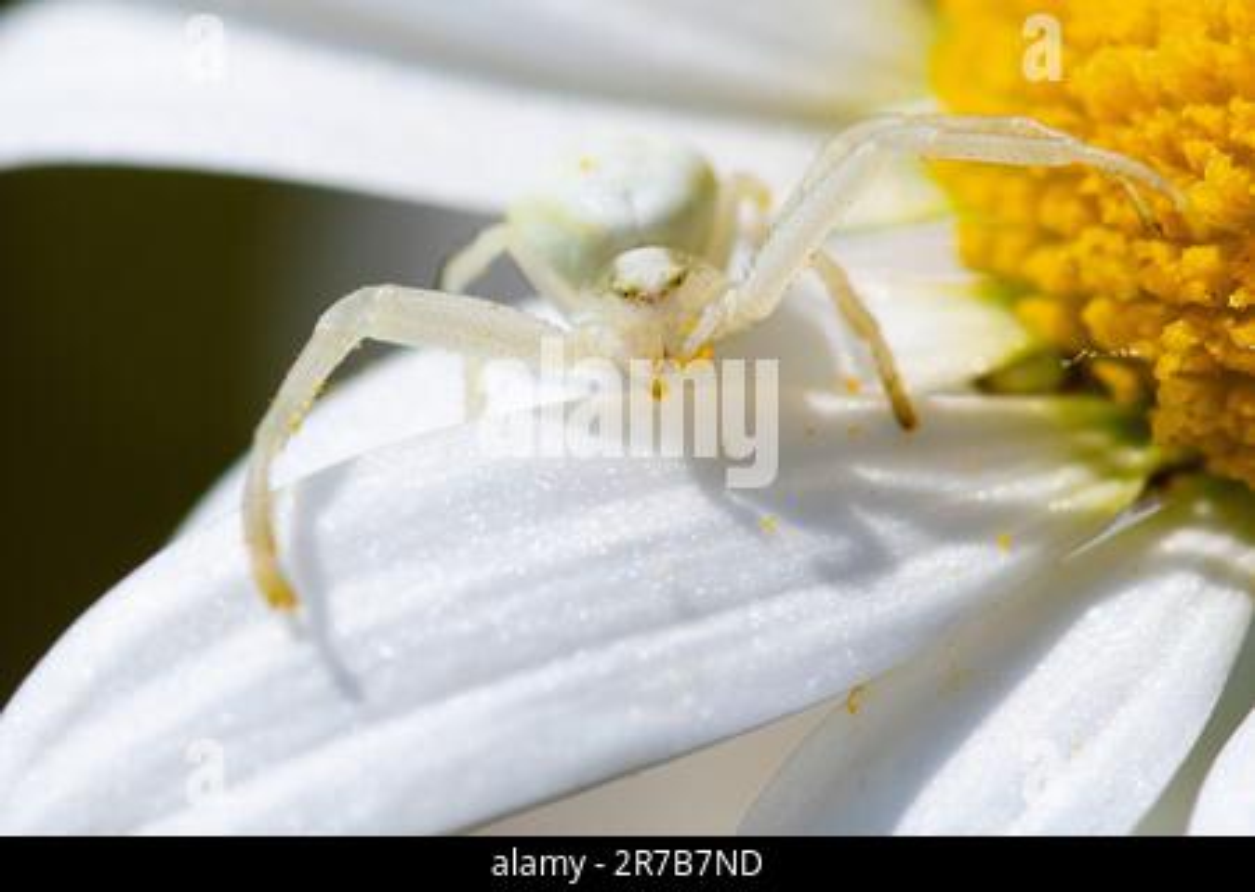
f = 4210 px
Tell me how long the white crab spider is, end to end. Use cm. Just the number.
1.8
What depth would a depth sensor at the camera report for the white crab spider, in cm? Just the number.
8.4
